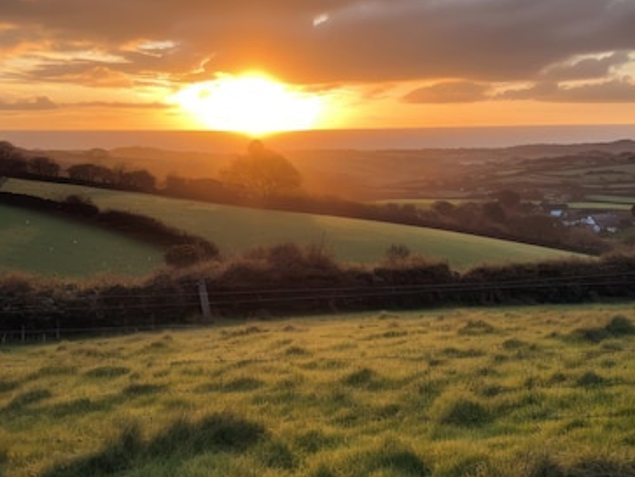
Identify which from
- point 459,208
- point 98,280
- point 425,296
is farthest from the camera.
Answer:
point 459,208

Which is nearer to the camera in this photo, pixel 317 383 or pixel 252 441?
pixel 252 441

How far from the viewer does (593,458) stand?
20.8ft

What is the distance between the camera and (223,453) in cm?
854

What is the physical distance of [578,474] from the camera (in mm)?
6044

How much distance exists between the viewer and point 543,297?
32572mm

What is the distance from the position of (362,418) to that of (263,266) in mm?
21091

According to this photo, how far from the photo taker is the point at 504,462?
7.19 metres

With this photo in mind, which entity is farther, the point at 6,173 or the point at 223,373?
the point at 6,173

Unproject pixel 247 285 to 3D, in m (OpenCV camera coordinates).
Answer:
(-3.06, 2.05, 29.85)

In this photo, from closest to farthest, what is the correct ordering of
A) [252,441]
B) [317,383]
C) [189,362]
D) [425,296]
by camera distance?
[252,441]
[317,383]
[189,362]
[425,296]

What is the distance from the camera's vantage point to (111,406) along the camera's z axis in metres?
11.8

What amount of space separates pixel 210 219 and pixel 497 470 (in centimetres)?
4445

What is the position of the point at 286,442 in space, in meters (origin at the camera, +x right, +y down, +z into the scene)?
(-0.40, 2.58, 8.74)

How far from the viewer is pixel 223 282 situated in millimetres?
29453

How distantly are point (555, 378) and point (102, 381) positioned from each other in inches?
344

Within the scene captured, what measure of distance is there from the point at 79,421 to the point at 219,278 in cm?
1878

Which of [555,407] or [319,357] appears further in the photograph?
[319,357]

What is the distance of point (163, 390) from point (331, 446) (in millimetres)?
5062

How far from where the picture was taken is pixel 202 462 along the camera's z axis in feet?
27.2

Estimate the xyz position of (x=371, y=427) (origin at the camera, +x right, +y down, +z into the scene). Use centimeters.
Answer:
(74, 260, 954)

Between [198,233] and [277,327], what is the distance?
2310cm

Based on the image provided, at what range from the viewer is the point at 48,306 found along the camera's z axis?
80.6 feet
